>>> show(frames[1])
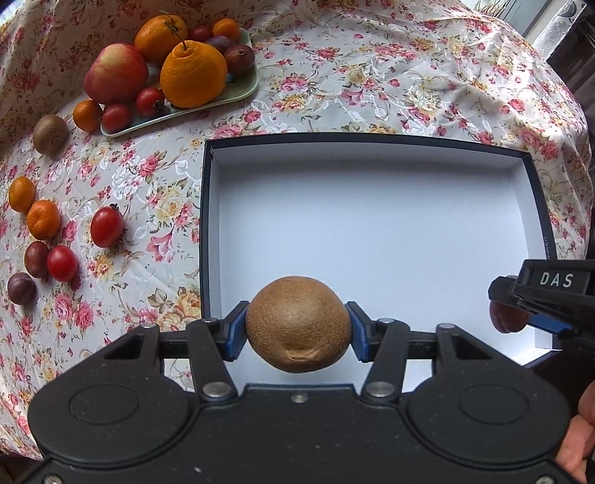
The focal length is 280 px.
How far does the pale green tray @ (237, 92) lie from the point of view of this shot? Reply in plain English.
Estimated at 0.258 metres.
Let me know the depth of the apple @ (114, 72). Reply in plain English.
Estimated at 0.195 metres.
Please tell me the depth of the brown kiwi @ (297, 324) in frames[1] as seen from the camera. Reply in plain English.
Maybe 0.105 metres.
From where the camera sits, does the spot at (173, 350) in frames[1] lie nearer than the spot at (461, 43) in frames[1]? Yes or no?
Yes
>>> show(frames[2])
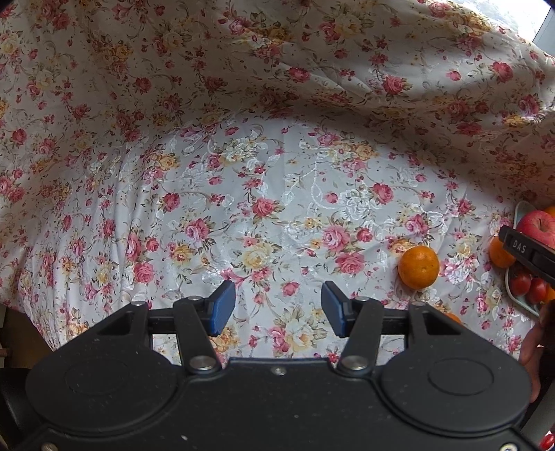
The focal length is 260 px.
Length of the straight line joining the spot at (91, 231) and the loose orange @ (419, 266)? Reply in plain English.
About 0.398 metres, straight-line.
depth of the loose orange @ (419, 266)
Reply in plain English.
0.218 metres.
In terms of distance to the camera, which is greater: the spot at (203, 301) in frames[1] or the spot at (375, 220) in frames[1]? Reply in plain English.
The spot at (375, 220) in frames[1], it's more distant.
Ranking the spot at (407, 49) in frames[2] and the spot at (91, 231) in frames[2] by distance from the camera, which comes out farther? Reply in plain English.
That's the spot at (91, 231) in frames[2].
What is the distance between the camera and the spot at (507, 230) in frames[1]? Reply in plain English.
About 0.235 metres from the camera.
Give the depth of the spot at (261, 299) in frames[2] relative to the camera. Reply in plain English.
0.251 metres from the camera.
